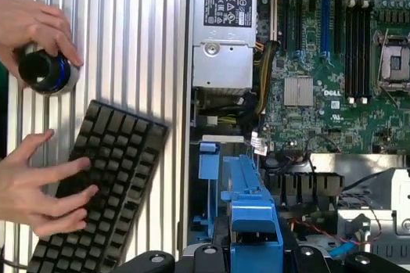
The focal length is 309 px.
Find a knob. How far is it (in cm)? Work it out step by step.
Location: (43, 69)
Endpoints: (40, 94), (52, 56)
Size in pixels = sqrt((52 - 40)**2 + (94 - 56)**2) = 40 px
Physical size ~ 5.5 cm
Depth = focal length * physical size / size in pixels = 309 * 5.5 / 40 = 42.5 cm
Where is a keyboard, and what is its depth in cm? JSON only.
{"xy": [96, 199], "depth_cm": 44.7}
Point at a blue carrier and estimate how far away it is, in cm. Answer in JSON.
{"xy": [252, 225], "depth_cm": 12.2}
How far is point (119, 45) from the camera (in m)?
0.484
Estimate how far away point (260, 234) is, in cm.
12.3
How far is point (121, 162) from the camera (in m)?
0.450
